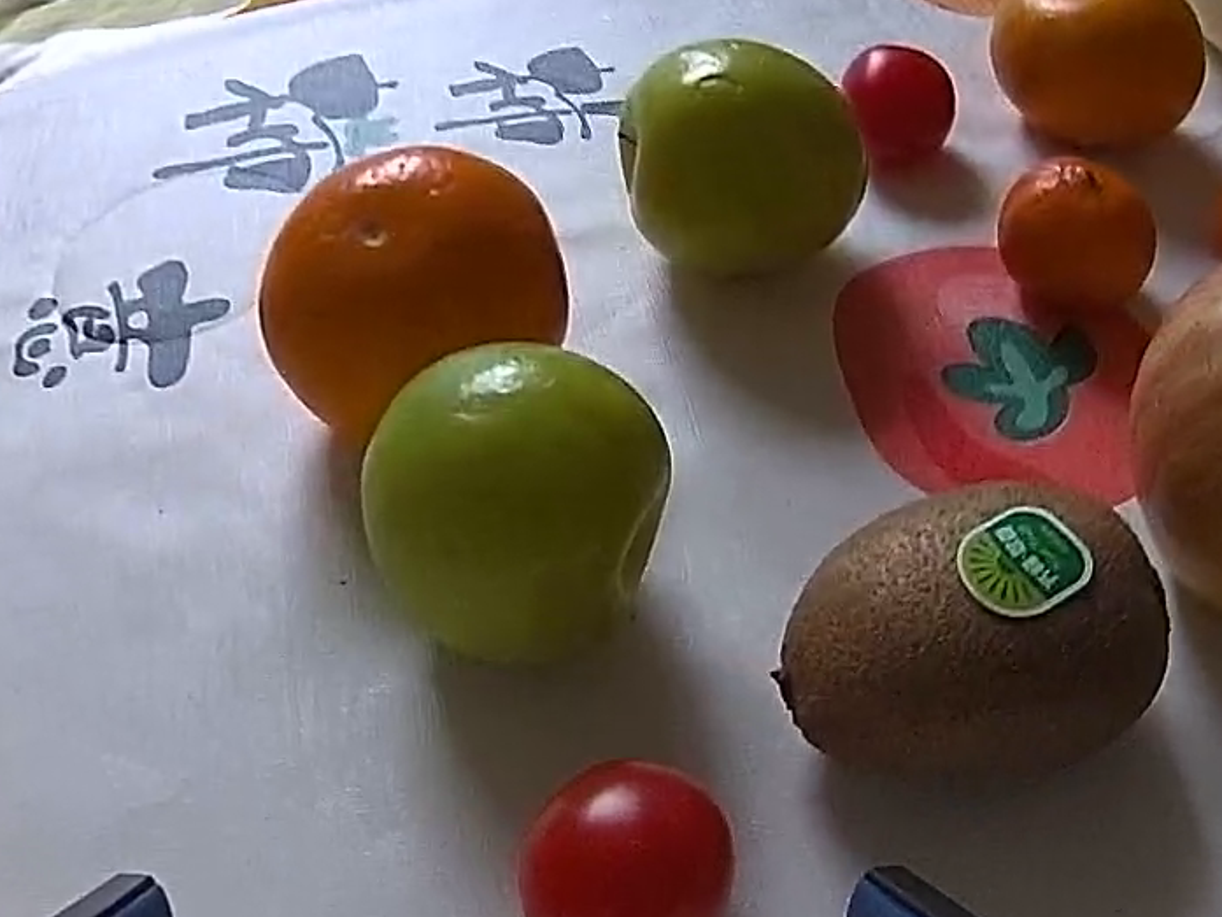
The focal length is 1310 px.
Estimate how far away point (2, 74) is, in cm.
79.8
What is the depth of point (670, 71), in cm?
26.3
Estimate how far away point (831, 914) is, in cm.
19.7
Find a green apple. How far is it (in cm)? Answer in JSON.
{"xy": [516, 502], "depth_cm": 20.2}
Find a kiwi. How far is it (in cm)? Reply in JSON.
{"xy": [980, 630], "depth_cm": 18.6}
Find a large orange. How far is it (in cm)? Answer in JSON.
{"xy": [414, 288], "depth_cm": 23.5}
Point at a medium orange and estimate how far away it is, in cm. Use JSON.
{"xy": [1098, 55], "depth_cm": 28.5}
